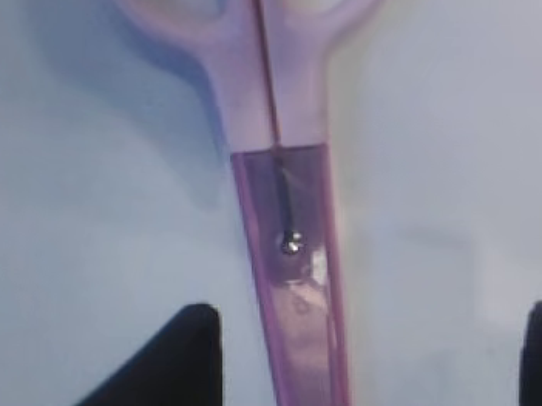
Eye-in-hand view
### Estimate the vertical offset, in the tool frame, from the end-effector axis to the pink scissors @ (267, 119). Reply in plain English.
For the arm to point straight at the pink scissors @ (267, 119), its up/down shift in the gripper's own frame is 28mm up.

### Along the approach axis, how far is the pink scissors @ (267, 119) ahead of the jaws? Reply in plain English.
Moving straight along its axis, the tool tip reaches the level of the pink scissors @ (267, 119) after 35mm.

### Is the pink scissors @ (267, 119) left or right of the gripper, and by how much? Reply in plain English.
The arm's lateral step to align the jaws with the pink scissors @ (267, 119) is 20mm to the left.

